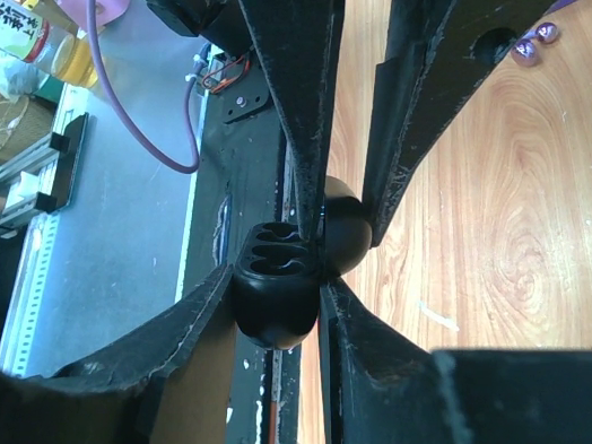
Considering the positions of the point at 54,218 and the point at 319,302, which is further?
the point at 54,218

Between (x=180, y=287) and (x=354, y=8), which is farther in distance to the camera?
(x=180, y=287)

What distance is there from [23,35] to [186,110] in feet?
1.213

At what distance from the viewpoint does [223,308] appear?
11.9 cm

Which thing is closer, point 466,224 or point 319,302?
point 319,302

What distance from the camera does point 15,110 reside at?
3.068m

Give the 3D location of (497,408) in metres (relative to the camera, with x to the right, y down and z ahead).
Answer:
(0.013, 0.012, 0.031)

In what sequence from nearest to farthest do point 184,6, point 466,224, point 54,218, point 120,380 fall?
point 120,380 → point 466,224 → point 184,6 → point 54,218

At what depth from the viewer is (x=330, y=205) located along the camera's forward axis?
0.133 metres

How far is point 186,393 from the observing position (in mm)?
81

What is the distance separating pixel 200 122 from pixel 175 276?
0.180 meters

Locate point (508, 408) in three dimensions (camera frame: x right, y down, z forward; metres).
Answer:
(0.014, 0.012, 0.031)

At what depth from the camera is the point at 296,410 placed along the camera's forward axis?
35.9 cm

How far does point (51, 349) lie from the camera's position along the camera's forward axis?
63.8cm

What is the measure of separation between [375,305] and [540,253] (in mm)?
112

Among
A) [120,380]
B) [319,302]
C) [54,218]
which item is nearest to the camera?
[120,380]

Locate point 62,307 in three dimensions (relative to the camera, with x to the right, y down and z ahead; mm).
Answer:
(-314, 116, 650)

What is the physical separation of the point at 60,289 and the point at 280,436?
0.450 metres

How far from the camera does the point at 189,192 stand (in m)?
0.528

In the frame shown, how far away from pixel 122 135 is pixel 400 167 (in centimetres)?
63.7

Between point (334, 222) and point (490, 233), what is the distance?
0.201 meters

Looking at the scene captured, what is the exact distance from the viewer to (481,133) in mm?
322

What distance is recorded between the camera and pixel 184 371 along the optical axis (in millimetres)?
80
